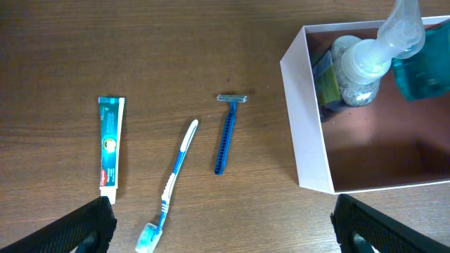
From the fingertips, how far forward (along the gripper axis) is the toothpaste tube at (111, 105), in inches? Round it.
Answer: I'd say 9 in.
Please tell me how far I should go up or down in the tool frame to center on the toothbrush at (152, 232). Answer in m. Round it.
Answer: The up/down offset of the toothbrush at (152, 232) from the tool axis, in the gripper's own frame, is 0.18 m down.
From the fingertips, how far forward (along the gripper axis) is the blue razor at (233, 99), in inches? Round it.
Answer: I'd say 10 in.
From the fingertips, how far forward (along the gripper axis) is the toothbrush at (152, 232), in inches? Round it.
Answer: I'd say 5 in.
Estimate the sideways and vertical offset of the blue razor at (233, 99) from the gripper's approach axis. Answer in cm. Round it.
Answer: Shift 1 cm to the right and 4 cm down.
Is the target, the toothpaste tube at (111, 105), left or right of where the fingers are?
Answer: Going by the photo, left.
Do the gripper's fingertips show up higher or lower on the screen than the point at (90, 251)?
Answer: In the image, the gripper's fingertips appear higher than the point at (90, 251).
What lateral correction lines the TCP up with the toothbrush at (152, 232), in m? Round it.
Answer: About 0.09 m to the left.
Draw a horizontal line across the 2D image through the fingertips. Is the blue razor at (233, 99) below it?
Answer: No.
